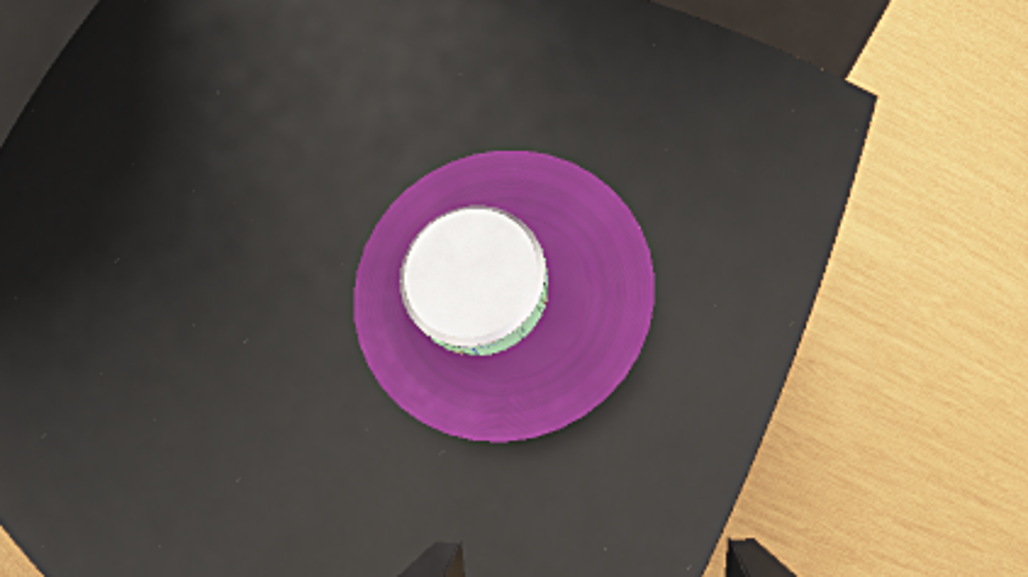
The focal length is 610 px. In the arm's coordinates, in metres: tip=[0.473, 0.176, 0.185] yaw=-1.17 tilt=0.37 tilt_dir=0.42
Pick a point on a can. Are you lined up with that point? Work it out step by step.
Can: pixel (476, 281)
Going straight down, the gripper lands at: (596, 512)
Error right in the picture ≈ -0.066 m
Error up in the picture ≈ 0.130 m
Picture right, in the arm's axes = (cos(yaw), sin(yaw)) = (cos(-1.17), sin(-1.17)) = (0.390, -0.921)
Picture up, in the arm's axes = (-sin(yaw), cos(yaw)) = (0.921, 0.390)
Move = error right · picture right + error up · picture up = -0.066 · (0.390, -0.921) + 0.130 · (0.921, 0.390) = (0.094, 0.111) m
Goal = tip + move = (0.473, 0.176) + (0.094, 0.111) = (0.567, 0.287) m
Distance to move = √(0.094² + 0.111²) = 0.145 m
Lined up (within 0.02 m)? 0.145 ≥ 0.02, so no
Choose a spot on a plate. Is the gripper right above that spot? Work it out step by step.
Plate: pixel (568, 327)
Going straight down, the gripper lands at: (596, 512)
Error right in the picture ≈ -0.015 m
Error up in the picture ≈ 0.111 m
Picture right, in the arm's axes = (cos(yaw), sin(yaw)) = (cos(-1.17), sin(-1.17)) = (0.390, -0.921)
Picture up, in the arm's axes = (-sin(yaw), cos(yaw)) = (0.921, 0.390)
Move = error right · picture right + error up · picture up = -0.015 · (0.390, -0.921) + 0.111 · (0.921, 0.390) = (0.096, 0.057) m
Goal = tip + move = (0.473, 0.176) + (0.096, 0.057) = (0.569, 0.233) m
Distance to move = √(0.096² + 0.057²) = 0.112 m
Lined up (within 0.02 m)? 0.112 ≥ 0.02, so no
